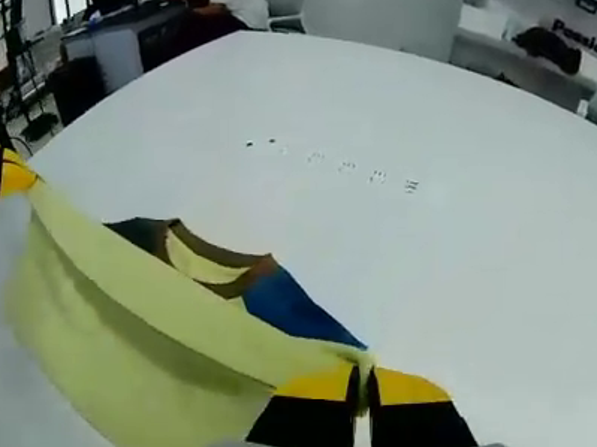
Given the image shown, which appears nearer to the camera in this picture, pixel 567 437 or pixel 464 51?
pixel 567 437

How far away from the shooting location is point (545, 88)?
135.6cm

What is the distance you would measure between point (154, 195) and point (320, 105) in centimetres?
30.8

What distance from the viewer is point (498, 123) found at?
494 mm

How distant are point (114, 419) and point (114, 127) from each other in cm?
49.9

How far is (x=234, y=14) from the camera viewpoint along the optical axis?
1584 mm

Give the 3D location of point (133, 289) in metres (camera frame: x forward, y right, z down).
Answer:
(0.167, -0.099, 0.038)

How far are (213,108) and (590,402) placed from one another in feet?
2.176

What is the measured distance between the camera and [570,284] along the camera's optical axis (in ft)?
0.831

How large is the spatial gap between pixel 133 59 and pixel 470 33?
6.850ft

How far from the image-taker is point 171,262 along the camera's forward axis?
293 millimetres

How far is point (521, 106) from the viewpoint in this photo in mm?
567

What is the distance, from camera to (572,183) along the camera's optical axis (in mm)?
377

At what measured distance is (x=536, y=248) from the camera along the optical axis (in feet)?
0.958

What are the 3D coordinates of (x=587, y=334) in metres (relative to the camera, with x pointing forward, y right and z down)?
(0.210, 0.294, 0.121)

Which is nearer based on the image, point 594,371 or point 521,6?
point 594,371

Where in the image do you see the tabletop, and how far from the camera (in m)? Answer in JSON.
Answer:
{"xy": [516, 253], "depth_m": 0.290}

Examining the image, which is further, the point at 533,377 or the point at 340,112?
the point at 340,112
